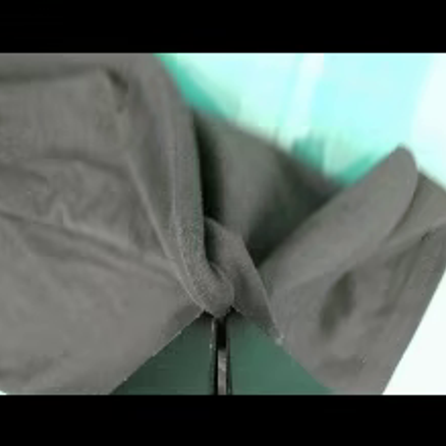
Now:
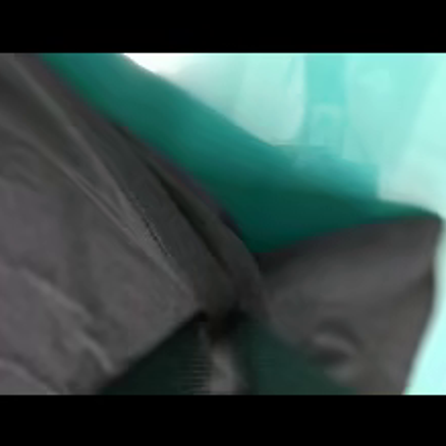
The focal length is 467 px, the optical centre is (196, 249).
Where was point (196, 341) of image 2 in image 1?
on the gripper
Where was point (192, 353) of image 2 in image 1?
on the gripper
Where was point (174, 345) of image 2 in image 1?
on the gripper
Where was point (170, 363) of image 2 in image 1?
on the gripper
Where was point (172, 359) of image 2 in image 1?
on the gripper
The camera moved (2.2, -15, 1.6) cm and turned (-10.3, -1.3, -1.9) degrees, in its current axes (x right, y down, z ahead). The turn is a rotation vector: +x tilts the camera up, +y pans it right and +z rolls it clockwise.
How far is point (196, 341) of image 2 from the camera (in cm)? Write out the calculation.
In image 1: it moves with the camera, so can't triangulate
Estimated depth: about 13.5 cm
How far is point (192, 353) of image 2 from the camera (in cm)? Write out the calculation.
In image 1: it moves with the camera, so can't triangulate
Estimated depth: about 12.7 cm
